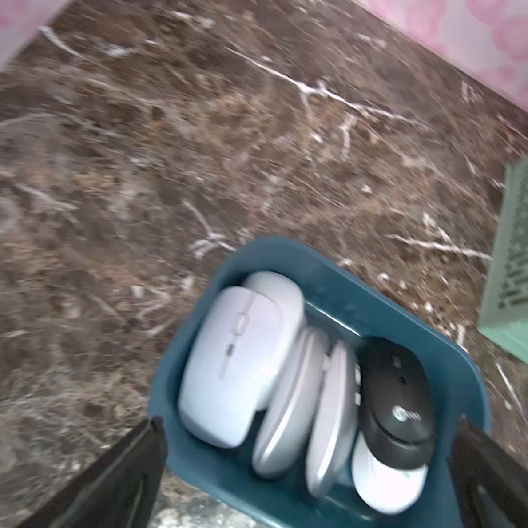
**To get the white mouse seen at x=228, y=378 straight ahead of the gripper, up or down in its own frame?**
down

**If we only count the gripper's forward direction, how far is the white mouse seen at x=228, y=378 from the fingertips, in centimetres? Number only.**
8.6

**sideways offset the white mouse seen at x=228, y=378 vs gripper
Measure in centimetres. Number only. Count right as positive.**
-5.3

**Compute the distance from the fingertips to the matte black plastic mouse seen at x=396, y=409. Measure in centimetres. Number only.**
15.7

